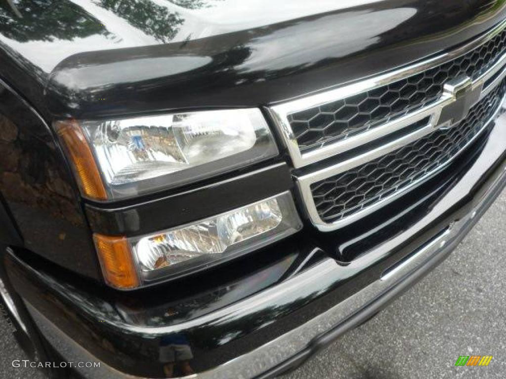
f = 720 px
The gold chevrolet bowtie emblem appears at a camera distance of 1.58 meters.
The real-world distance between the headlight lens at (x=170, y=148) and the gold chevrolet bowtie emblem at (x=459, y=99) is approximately 0.68 meters.
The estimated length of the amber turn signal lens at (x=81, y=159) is 0.15 meters.
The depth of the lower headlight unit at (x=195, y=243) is 1.34 meters.
